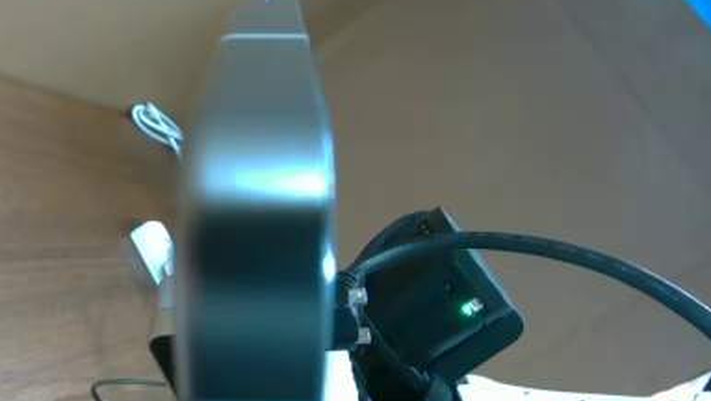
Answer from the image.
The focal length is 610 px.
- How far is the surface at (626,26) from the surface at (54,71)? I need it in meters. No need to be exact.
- 0.83 m
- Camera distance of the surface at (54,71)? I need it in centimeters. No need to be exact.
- 69 cm
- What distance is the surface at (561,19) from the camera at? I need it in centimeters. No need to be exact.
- 101 cm
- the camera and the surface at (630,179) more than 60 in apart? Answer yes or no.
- no
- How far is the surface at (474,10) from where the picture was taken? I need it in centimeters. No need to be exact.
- 103 cm
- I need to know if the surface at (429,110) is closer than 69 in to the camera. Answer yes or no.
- yes
